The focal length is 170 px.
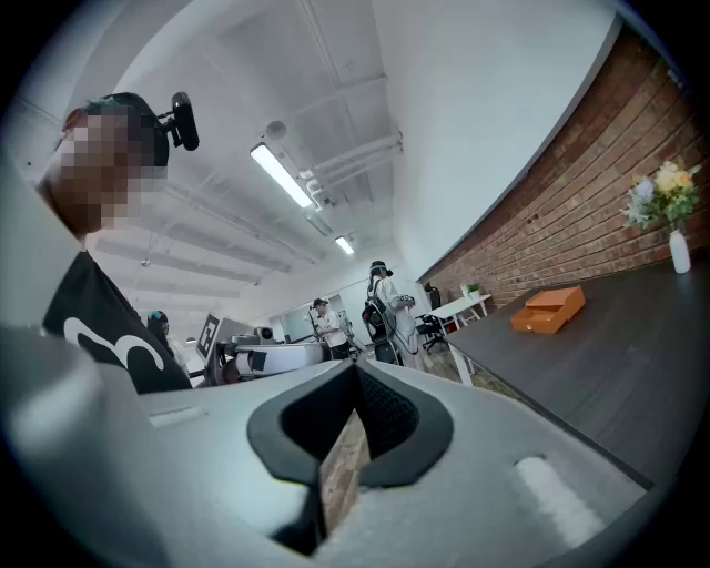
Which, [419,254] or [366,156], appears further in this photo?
[419,254]

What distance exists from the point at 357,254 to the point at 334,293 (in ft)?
4.640

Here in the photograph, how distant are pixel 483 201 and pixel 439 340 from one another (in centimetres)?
255.0

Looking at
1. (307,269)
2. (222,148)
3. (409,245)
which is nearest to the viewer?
(222,148)

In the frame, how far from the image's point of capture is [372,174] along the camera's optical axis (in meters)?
2.518

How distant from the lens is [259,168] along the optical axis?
1818 mm

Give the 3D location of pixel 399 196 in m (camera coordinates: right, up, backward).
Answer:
(0.813, 1.515, -2.872)

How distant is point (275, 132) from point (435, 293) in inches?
128.50

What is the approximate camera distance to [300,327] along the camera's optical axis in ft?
16.645

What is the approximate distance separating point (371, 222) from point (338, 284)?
213.5cm

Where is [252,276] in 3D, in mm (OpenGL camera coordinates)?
(-3260, 66, -4813)

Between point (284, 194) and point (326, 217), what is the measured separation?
0.819 meters

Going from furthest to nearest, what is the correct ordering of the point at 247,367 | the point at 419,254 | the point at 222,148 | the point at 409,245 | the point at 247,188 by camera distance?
the point at 409,245 → the point at 419,254 → the point at 247,188 → the point at 222,148 → the point at 247,367

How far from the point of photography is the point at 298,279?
17.501 ft

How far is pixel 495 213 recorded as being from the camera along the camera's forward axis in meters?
1.028

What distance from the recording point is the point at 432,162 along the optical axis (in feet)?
4.415

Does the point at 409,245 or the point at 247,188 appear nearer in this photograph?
the point at 247,188

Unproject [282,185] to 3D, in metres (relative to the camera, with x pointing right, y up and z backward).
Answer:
(-0.910, 1.154, -1.832)

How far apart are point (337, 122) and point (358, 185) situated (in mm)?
1209

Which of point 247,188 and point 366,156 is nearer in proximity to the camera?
point 366,156

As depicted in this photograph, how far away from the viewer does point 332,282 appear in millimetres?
5208

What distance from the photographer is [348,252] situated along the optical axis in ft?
15.742

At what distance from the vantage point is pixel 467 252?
67.06 inches
